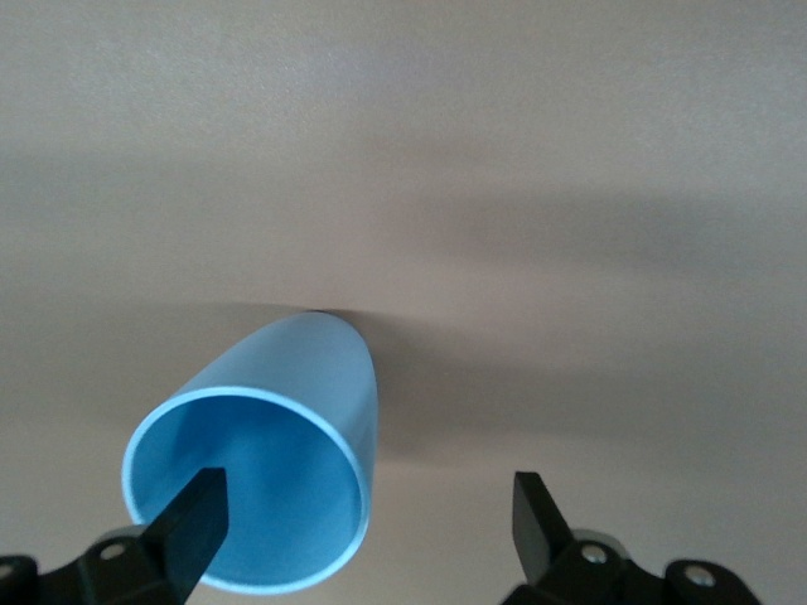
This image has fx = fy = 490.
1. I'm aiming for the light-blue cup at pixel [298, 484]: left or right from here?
left
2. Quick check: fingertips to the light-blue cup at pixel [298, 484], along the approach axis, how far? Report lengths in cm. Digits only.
4.0
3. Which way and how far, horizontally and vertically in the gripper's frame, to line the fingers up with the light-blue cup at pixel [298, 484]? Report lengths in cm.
3.5 left / 2.1 down
